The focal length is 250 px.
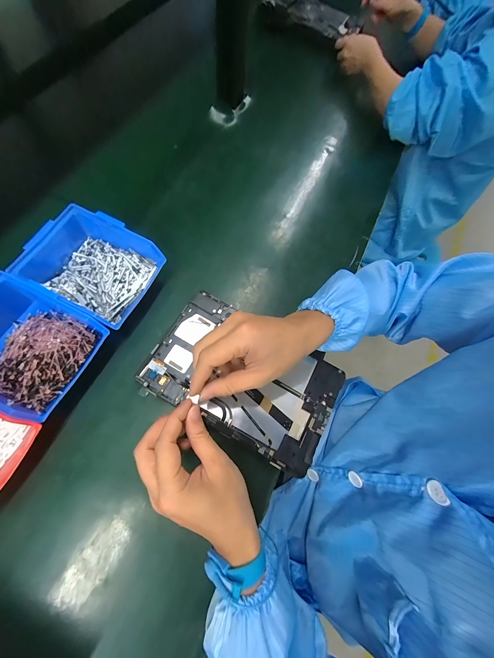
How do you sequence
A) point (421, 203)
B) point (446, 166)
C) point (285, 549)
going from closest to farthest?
point (285, 549), point (446, 166), point (421, 203)

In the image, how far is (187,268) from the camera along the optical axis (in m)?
0.662

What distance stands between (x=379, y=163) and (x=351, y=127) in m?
0.103

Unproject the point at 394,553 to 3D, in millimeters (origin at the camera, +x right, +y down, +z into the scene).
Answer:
(134, 205, 221)

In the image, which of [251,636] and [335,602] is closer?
[251,636]

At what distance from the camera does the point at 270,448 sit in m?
0.308

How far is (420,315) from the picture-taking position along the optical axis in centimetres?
32.3

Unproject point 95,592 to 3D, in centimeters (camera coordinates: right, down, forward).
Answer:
(-15.9, 27.8, 25.8)

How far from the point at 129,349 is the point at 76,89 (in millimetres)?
732

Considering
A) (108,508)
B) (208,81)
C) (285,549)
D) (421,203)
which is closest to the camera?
(108,508)

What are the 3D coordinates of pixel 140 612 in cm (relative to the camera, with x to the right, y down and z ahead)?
(-11.2, 30.0, 25.7)

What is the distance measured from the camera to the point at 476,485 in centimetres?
19.7

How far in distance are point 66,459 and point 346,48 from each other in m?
0.936

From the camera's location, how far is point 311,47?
63.3cm

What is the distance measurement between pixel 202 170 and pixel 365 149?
0.374 meters

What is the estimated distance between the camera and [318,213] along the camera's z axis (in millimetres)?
474

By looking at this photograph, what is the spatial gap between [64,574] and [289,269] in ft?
1.594

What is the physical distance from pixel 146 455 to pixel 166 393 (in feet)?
0.302

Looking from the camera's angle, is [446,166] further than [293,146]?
Yes

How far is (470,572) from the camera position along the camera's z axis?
0.584 feet

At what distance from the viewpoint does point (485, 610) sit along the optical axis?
0.540 feet

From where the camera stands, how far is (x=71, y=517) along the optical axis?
27.5 cm

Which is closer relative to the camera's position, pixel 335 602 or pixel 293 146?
pixel 335 602
